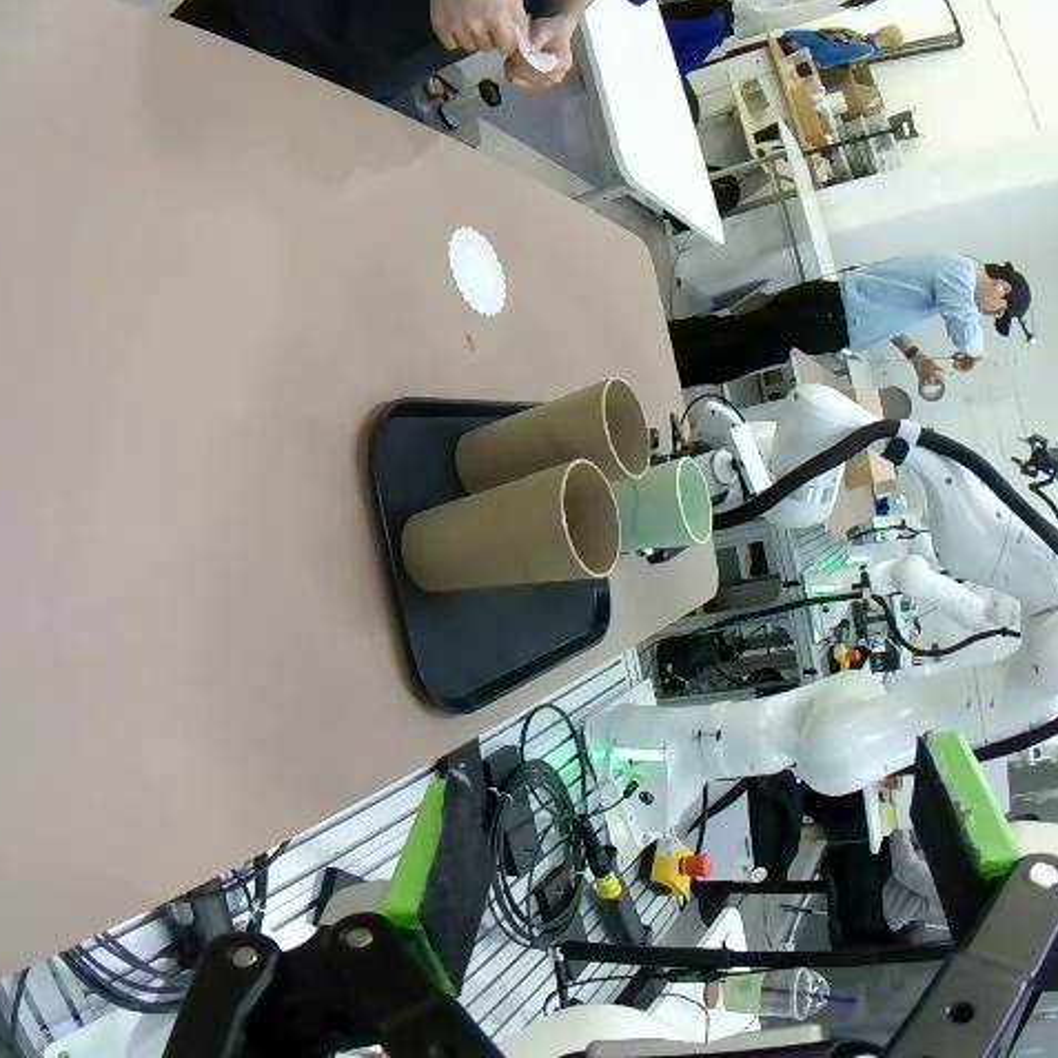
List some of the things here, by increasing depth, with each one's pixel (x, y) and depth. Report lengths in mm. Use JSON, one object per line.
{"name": "brown cardboard cup", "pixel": [560, 522], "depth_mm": 543}
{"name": "brown cardboard cup", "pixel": [604, 424], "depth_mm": 627}
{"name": "black plastic tray", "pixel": [469, 650], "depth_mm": 671}
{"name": "light green cup", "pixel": [668, 506], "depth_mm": 752}
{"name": "white paper doily", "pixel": [477, 273], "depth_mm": 781}
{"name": "clear plastic cup", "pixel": [799, 992], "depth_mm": 1096}
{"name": "cardboard box", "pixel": [855, 506], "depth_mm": 2891}
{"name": "white table", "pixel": [812, 234], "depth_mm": 3465}
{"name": "cardboard box", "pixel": [859, 89], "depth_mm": 4412}

